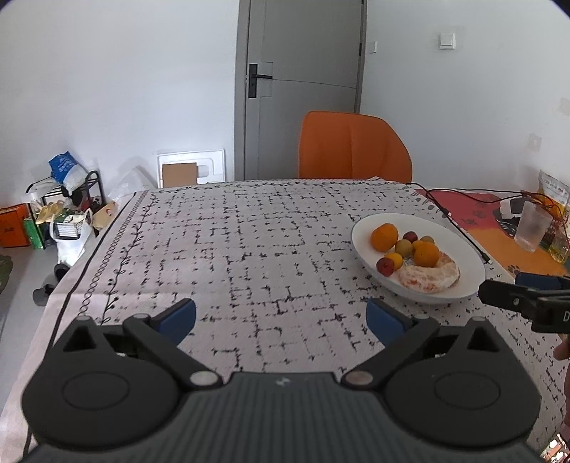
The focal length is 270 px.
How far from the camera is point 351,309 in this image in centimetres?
28.2

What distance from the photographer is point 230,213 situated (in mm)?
459

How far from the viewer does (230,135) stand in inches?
64.91

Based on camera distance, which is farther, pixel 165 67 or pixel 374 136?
pixel 165 67

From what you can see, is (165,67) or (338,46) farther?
(338,46)

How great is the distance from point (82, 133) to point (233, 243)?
1.808 meters

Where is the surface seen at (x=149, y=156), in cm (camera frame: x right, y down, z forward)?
(-90.6, -55.8, 158.4)

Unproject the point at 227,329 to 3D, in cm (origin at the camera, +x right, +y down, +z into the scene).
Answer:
(-5.6, 9.2, 25.1)

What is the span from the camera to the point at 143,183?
1491mm

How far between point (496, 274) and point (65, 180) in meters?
2.059

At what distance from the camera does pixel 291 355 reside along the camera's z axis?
0.751 ft

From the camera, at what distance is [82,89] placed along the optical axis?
1185 millimetres

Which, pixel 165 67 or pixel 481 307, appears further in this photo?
pixel 165 67

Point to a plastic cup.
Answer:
(533, 228)

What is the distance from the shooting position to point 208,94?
4.826 feet

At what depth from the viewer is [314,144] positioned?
79.8 cm

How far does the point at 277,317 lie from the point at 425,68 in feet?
4.568

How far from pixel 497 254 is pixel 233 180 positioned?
1660 mm
